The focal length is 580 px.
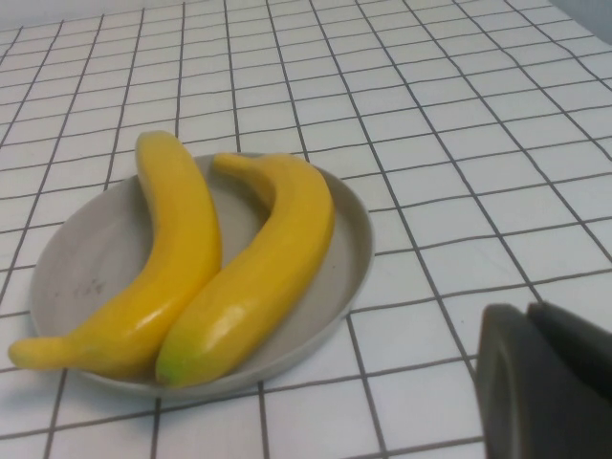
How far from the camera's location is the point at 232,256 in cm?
34.9

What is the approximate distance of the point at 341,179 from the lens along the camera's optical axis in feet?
1.33

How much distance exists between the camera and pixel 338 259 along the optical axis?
336mm

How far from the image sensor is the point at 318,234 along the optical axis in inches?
11.91

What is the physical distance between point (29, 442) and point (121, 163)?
0.23 metres

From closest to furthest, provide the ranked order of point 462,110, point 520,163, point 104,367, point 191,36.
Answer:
point 104,367, point 520,163, point 462,110, point 191,36

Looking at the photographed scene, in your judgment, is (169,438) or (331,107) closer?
(169,438)

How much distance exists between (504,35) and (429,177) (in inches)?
9.38

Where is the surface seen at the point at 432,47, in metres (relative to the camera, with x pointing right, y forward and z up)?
(0.120, 0.547, 0.182)

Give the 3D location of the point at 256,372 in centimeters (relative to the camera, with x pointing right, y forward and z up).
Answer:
(-2.2, 26.8, -6.0)

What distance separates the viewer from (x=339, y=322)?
30.5cm

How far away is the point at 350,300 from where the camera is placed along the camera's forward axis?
0.981 ft

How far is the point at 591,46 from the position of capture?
51.5cm

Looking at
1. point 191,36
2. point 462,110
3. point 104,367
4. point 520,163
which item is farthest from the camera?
point 191,36

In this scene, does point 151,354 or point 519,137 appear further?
point 519,137

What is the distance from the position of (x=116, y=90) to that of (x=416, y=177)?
0.30 m

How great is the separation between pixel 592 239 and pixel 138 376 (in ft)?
0.85

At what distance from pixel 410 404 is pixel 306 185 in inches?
5.29

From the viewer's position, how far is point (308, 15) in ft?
2.07

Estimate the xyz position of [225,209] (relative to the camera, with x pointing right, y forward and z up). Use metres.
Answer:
(-0.052, 0.383, 0.021)

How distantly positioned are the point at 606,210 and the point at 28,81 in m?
0.52

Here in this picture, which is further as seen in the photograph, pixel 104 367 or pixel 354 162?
pixel 354 162

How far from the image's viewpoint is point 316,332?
29.7 cm
